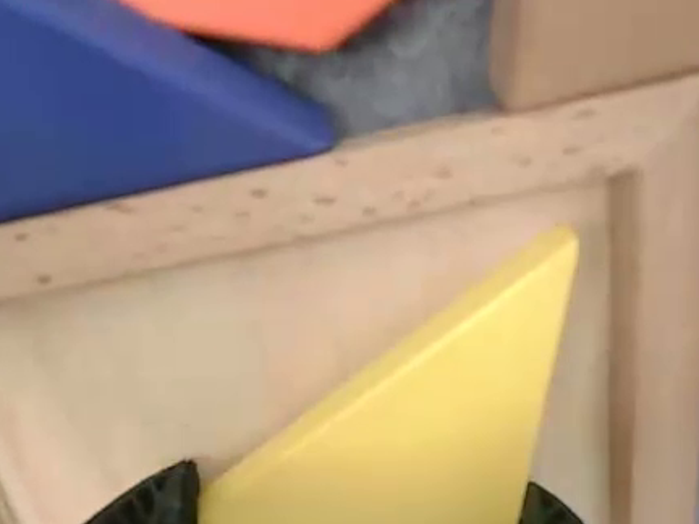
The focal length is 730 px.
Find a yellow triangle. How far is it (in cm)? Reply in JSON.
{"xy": [368, 519], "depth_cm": 11.7}
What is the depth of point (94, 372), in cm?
12.6
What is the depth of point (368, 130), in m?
0.113
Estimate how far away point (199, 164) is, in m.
0.104
